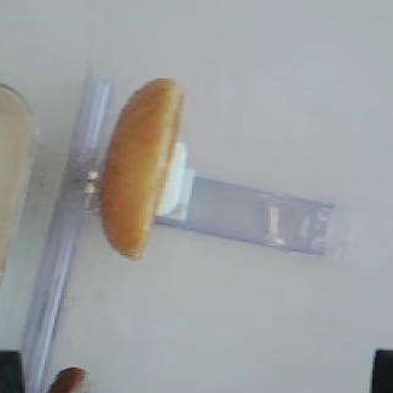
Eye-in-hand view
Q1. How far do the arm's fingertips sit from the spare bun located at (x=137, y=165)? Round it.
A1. 16 cm.

